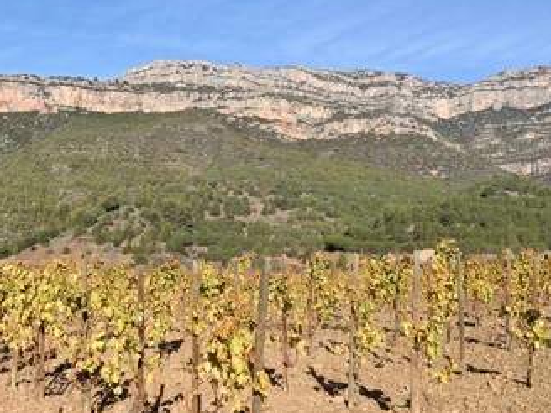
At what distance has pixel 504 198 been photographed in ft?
246

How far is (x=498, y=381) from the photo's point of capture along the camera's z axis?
1347 centimetres

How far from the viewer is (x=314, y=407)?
1121 cm

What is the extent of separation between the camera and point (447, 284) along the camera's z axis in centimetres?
1314

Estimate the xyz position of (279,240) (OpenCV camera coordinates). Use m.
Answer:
(0.33, 3.74, 62.94)

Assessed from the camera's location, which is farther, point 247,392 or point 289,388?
point 289,388

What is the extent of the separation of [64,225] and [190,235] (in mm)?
15220

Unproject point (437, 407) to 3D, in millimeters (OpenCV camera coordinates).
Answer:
(3038, 3826, 11426)

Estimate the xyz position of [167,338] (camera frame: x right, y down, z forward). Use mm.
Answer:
(-3604, 4396, 18999)

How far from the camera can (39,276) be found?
13.9 metres

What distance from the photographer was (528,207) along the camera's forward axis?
2902 inches

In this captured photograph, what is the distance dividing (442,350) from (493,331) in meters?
5.59

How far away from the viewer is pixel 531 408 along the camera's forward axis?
11.3 meters

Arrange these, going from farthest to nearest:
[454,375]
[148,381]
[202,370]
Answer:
[454,375] → [148,381] → [202,370]

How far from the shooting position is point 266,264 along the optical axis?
799cm

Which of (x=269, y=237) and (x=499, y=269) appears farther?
(x=269, y=237)

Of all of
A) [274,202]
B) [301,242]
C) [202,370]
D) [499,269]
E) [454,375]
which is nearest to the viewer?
[202,370]

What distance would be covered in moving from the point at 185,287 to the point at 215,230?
138 ft

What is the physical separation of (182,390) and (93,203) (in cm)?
6006

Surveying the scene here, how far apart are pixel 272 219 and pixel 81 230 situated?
75.3 feet

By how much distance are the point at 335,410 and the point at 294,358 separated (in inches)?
177

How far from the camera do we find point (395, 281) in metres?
14.2

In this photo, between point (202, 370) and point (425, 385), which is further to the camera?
point (425, 385)
